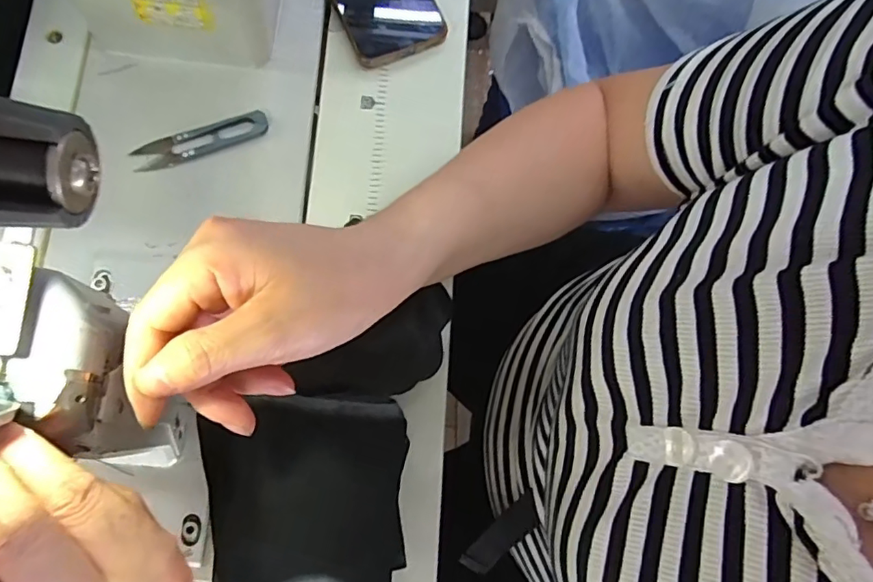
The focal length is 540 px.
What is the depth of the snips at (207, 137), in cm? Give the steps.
Edges: (133, 159), (268, 118)
Real size ~ 10.6 cm
Size in the image = sqrt((268 - 133)**2 + (159 - 118)**2) = 141 px
Distance from the camera = focal length * real size / size in the image = 540 * 10.6 / 141 = 40.6 cm
